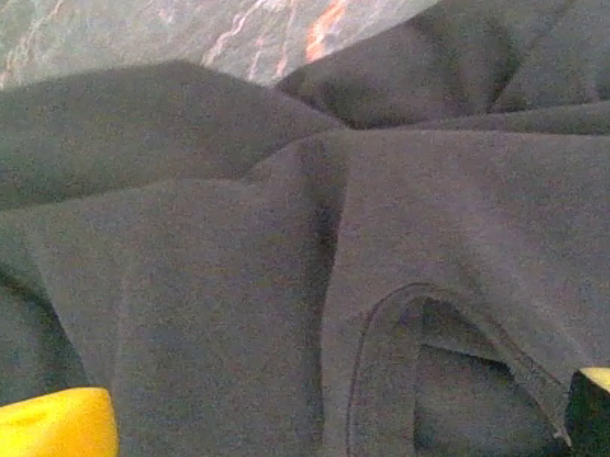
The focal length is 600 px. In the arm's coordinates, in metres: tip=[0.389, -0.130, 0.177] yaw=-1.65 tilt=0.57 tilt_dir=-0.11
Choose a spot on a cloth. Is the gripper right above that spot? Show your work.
Cloth: at (335, 283)
Spot straight below the gripper: (336, 318)
Offset right in the image ≈ 0.000 m
Offset up in the image ≈ 0.013 m
Image right, in the arm's axes = (cos(yaw), sin(yaw)) = (cos(-1.65), sin(-1.65)) = (-0.079, -0.997)
Image up, in the arm's axes = (-sin(yaw), cos(yaw)) = (0.997, -0.079)
Move = offset right × image right + offset up × image up = 0.000 × (-0.079, -0.997) + 0.013 × (0.997, -0.079) = (0.013, -0.001) m
New position = tip + move = (0.389, -0.130) + (0.013, -0.001) = (0.402, -0.131) m
Length of the move = √(0.013² + (-0.001)²) = 0.013 m
Lined up (within 0.02 m)? 0.013 < 0.02, so yes
